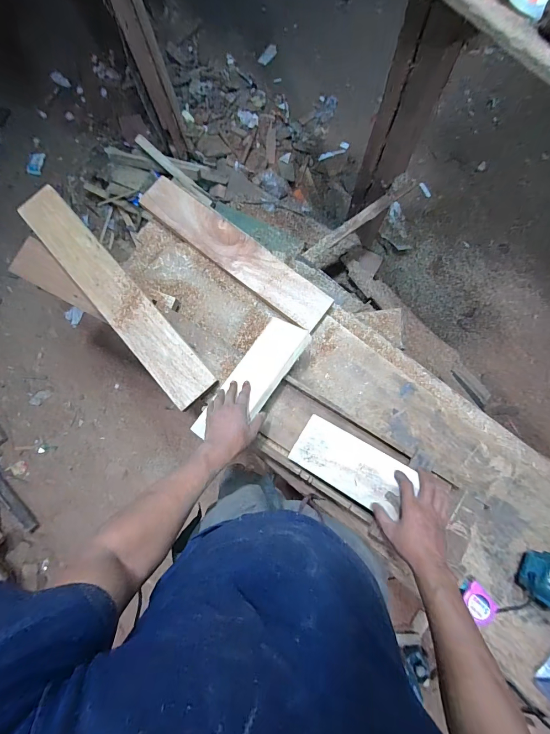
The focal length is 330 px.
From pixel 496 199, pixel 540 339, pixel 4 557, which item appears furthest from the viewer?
pixel 496 199

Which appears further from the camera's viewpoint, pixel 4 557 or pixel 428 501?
pixel 4 557

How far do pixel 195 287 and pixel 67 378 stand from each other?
1017 millimetres

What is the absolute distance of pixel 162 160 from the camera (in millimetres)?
1414

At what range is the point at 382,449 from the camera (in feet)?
2.294

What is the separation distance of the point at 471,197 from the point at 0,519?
108.07 inches

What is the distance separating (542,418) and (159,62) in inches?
87.91

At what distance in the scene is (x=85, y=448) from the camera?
1474 mm

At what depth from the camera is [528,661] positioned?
68.7cm

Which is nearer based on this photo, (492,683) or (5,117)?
(492,683)

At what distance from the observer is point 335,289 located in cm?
107.5

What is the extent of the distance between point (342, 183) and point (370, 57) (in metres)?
0.771

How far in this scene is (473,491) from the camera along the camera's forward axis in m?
0.708

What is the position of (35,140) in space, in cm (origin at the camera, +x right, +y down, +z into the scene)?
(-130.6, -123.6, 182.1)

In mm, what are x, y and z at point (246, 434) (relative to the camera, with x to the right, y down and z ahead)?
(-53, 126, 626)

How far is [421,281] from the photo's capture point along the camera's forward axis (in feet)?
5.617

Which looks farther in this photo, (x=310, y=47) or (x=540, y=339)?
(x=310, y=47)

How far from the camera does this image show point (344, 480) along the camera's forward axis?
0.671 meters

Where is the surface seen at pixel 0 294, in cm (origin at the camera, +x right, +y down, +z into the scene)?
(-135.2, -35.8, 164.7)

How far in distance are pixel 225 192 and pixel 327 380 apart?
114.3 centimetres

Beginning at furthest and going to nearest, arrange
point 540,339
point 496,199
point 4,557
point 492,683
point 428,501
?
point 496,199 > point 540,339 > point 4,557 > point 428,501 > point 492,683

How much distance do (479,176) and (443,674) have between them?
2.189m

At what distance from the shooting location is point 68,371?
1546 mm
